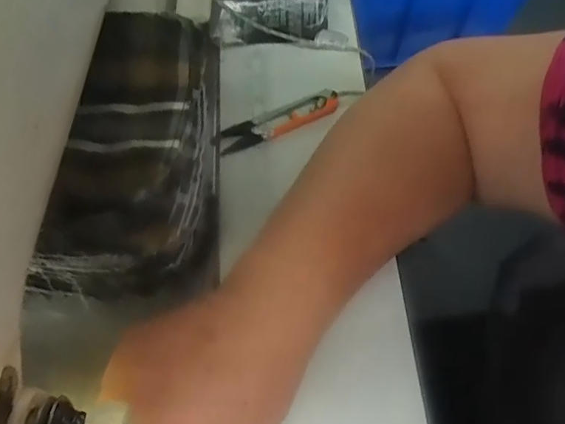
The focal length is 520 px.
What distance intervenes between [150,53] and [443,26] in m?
0.57

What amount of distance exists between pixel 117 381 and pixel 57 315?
0.12m

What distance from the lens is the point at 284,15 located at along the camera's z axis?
0.43 meters

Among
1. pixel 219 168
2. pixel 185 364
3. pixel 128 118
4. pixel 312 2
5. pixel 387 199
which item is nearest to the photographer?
pixel 185 364

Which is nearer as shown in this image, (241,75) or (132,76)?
(132,76)

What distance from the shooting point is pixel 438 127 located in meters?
0.31

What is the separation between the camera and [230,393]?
22.9 cm

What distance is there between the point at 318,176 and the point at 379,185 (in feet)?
0.12

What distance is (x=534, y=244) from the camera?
531 millimetres

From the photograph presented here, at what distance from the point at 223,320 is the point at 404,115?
166 millimetres

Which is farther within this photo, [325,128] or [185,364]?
[325,128]

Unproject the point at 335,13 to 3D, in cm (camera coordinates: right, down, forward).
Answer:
(4.4, -16.5, 43.2)

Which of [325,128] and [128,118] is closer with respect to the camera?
[128,118]

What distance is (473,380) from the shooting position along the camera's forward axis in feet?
1.46

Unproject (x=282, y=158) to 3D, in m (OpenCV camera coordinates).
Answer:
(0.000, -0.041, 0.398)

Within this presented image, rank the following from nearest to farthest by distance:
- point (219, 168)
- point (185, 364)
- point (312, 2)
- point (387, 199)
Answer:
point (185, 364), point (387, 199), point (219, 168), point (312, 2)

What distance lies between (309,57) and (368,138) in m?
0.16

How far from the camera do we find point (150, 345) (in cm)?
24.1

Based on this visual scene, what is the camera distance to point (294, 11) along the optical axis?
16.88 inches

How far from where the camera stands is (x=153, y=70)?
0.894 feet

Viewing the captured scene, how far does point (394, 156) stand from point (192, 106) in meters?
0.12

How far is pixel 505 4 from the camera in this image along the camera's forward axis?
723 millimetres

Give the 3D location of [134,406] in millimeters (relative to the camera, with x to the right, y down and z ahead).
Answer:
(-61, 80, 214)
